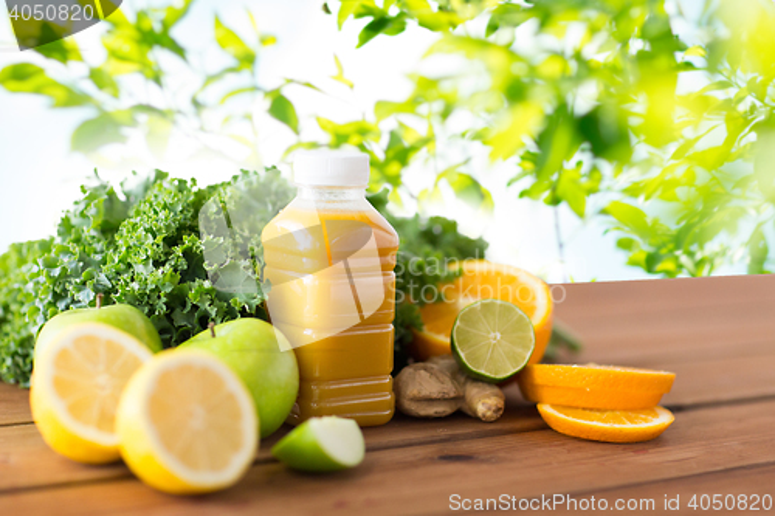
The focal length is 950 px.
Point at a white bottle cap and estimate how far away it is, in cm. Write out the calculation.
Pixel: (330, 168)
Edges: (293, 168), (368, 168)
Apparent size = 368 - 293 = 75 px
Real size: about 3.8 cm
Distance = focal length * real size / apparent size = 950 * 3.8 / 75 = 48.1 cm
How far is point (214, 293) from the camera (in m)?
0.51
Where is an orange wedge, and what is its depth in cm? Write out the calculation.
Pixel: (595, 386)
Edges: (520, 383), (670, 388)
Apparent size = sqrt((670 - 520)^2 + (388 - 383)^2) = 150 px
Real size: about 7.9 cm
Distance = focal length * real size / apparent size = 950 * 7.9 / 150 = 50.0 cm
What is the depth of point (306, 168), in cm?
49.0
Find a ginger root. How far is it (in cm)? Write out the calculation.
Pixel: (445, 391)
Edges: (396, 381), (504, 402)
Apparent size = sqrt((504 - 396)^2 + (402 - 381)^2) = 110 px
Real size: about 6.1 cm
Distance = focal length * real size / apparent size = 950 * 6.1 / 110 = 52.7 cm
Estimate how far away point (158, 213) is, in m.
0.53
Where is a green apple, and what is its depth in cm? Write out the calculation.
Pixel: (104, 316)
Edges: (45, 324), (152, 324)
Apparent size = 152 - 45 = 107 px
Real size: about 5.4 cm
Distance = focal length * real size / apparent size = 950 * 5.4 / 107 = 47.9 cm
